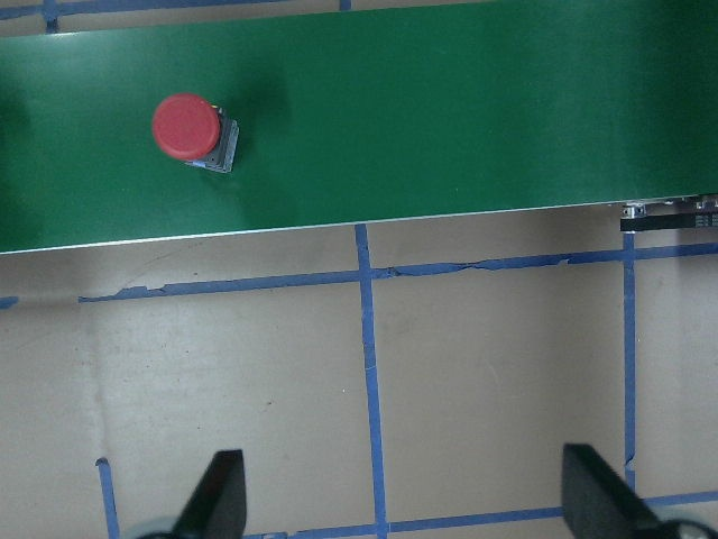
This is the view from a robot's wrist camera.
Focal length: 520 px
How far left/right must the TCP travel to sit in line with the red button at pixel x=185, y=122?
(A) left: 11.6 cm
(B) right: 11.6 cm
A
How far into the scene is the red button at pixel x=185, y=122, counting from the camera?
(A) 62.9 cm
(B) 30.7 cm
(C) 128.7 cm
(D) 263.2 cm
B
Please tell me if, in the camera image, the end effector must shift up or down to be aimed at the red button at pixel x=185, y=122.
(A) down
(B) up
B
